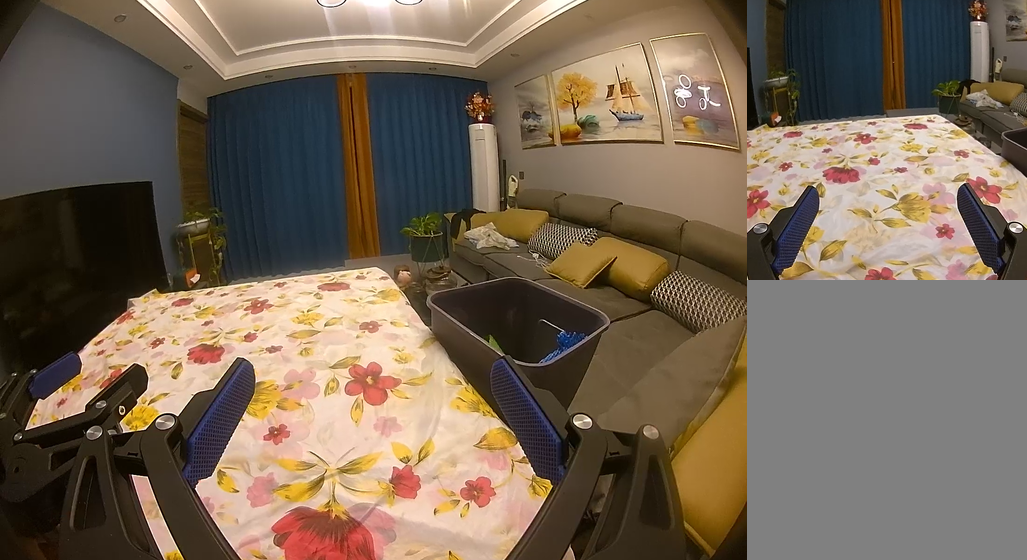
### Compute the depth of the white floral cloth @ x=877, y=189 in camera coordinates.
0.34 m

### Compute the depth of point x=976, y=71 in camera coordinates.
3.00 m

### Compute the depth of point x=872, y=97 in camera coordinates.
3.20 m

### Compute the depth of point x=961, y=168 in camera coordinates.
0.38 m

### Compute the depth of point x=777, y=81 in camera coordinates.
1.87 m

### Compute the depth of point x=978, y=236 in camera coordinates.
0.08 m

